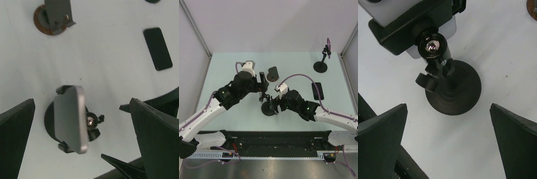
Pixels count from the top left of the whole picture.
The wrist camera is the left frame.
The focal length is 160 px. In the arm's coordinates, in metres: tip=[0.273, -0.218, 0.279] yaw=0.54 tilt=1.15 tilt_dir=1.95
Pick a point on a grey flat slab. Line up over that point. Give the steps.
Grey flat slab: pixel (70, 118)
Where the gripper would land: (72, 103)
Gap right in the picture ≈ 0.003 m
Gap up in the picture ≈ -0.017 m
Picture right, in the arm's axes = (cos(yaw), sin(yaw)) = (cos(0.54), sin(0.54)) = (0.858, 0.514)
Picture up, in the arm's axes = (-sin(yaw), cos(yaw)) = (-0.514, 0.858)
Move = gap right · picture right + gap up · picture up = 0.003 · (0.858, 0.514) + (-0.017) · (-0.514, 0.858) = (0.011, -0.013) m
Target = tip + move = (0.273, -0.218) + (0.011, -0.013) = (0.284, -0.231) m
Distance to move = √(0.011² + (-0.013)²) = 0.017 m
Lined up before moving (within 0.02 m)? 0.017 < 0.02, so yes
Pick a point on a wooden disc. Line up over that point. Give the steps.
Wooden disc: pixel (38, 21)
Where the gripper would land: (72, 103)
Gap right in the picture ≈ -0.035 m
Gap up in the picture ≈ 0.233 m
Picture right, in the arm's axes = (cos(yaw), sin(yaw)) = (cos(0.54), sin(0.54)) = (0.858, 0.514)
Picture up, in the arm's axes = (-sin(yaw), cos(yaw)) = (-0.514, 0.858)
Move = gap right · picture right + gap up · picture up = -0.035 · (0.858, 0.514) + 0.233 · (-0.514, 0.858) = (-0.150, 0.182) m
Target = tip + move = (0.273, -0.218) + (-0.150, 0.182) = (0.123, -0.036) m
Distance to move = √((-0.150)² + 0.182²) = 0.236 m
Lined up before moving (within 0.02 m)? 0.236 ≥ 0.02, so no
